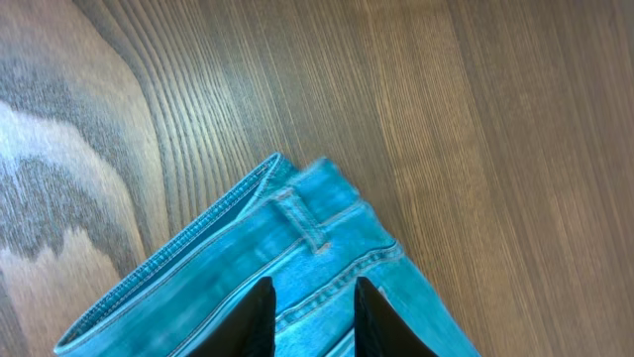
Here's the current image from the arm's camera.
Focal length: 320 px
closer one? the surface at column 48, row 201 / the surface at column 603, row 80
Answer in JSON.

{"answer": "surface at column 48, row 201"}

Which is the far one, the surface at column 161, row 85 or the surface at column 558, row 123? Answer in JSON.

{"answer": "surface at column 558, row 123"}

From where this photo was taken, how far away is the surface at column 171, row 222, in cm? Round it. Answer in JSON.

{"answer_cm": 21}

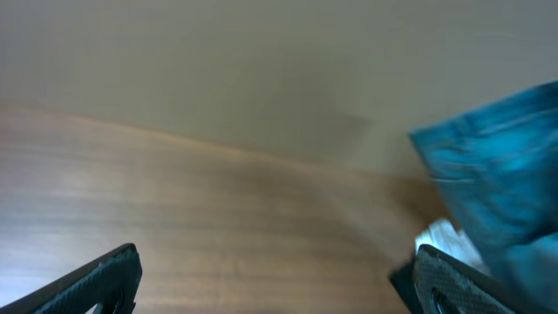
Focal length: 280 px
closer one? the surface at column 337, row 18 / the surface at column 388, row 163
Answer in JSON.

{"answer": "surface at column 337, row 18"}

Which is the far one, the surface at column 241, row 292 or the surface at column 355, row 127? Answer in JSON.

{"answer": "surface at column 355, row 127"}

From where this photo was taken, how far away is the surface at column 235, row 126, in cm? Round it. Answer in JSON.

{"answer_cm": 67}

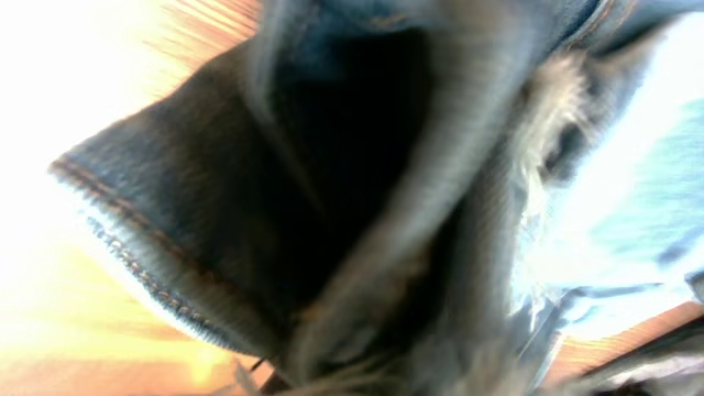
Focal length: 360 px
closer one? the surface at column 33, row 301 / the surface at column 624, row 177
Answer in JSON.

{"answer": "surface at column 33, row 301"}

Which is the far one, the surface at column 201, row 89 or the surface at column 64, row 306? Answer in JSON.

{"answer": "surface at column 64, row 306"}

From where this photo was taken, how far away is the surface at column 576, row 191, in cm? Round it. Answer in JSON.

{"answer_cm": 19}

